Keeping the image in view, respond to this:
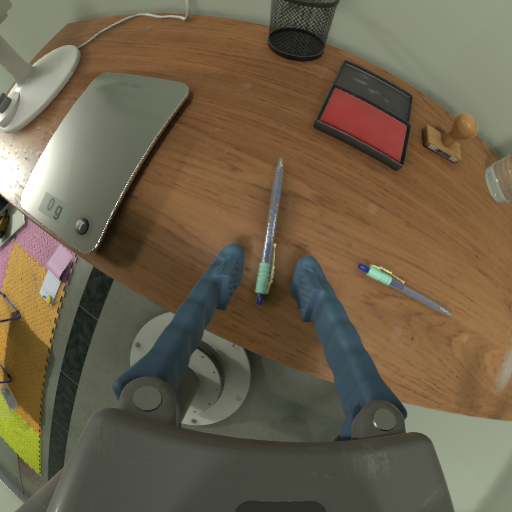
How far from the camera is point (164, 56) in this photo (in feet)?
0.831

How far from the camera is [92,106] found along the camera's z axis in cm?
22.4

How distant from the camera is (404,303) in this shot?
0.223 metres

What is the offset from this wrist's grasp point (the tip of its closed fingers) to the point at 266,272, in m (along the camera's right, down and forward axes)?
(0.000, 0.004, 0.039)

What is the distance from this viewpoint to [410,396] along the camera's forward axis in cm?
21.2

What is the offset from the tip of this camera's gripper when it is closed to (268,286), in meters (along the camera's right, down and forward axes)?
(0.002, 0.016, 0.039)

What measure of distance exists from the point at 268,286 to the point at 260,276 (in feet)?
0.037

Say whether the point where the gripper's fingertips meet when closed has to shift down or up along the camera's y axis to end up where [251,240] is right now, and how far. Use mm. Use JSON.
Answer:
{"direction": "up", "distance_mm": 25}

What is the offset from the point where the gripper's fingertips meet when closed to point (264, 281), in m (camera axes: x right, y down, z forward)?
(-0.002, 0.012, 0.038)

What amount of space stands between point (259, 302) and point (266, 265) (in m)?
0.033

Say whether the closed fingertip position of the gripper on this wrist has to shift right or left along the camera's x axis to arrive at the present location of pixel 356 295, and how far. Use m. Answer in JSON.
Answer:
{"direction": "right", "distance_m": 0.089}

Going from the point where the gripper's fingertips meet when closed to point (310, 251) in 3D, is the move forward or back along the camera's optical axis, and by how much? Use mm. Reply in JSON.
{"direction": "forward", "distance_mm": 51}

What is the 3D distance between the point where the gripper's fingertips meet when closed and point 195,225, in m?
0.093

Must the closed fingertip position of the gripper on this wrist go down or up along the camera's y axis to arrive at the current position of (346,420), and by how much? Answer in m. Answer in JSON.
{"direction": "down", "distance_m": 0.052}

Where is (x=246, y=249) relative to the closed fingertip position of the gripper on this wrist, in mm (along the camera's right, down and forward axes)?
(-18, -17, 50)

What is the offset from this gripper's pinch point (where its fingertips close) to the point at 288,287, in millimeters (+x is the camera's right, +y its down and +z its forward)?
(21, 18, 47)

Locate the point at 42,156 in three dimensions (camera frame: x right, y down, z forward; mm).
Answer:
(-279, -130, 217)

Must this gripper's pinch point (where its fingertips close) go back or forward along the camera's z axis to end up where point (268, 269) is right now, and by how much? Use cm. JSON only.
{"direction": "forward", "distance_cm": 4.0}

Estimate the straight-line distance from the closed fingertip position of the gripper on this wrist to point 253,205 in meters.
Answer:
0.081
